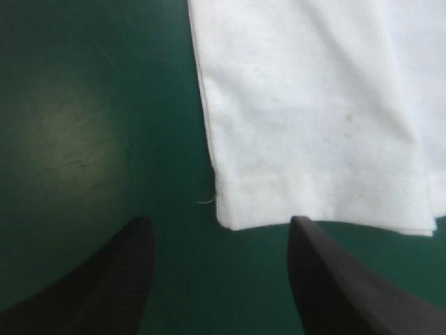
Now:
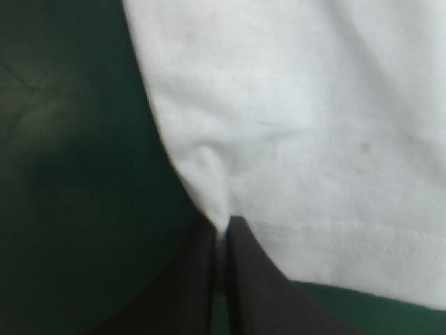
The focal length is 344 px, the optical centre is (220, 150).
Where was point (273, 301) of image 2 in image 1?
on the gripper
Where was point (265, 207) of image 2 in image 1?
[279, 164]
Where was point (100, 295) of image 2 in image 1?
[161, 224]
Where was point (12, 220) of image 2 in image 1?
[115, 159]
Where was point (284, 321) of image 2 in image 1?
on the gripper
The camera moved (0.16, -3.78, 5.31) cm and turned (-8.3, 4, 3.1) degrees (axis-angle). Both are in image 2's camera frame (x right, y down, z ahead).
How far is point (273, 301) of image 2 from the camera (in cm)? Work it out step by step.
In image 1: it moves with the camera, so can't triangulate
Estimated depth ≈ 7.0 cm
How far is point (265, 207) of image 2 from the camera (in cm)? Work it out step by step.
In image 1: (279, 164)
Lens distortion: small
Without the rotation = (279, 164) rotated by (8.3, -4, -3.1) degrees = (254, 112)
Disparity in y = 112 - 207 = -95 px
Pixels from centre = 112 - 150 = -38 px
Depth = (focal length * move down - pixels from centre * move ahead) / disparity = (344 * (-3.78) - (-38) * 5.31) / (-95) = (-1300.32 - (-201.78)) / (-95) = -1098.54 / (-95) = 11.6 cm
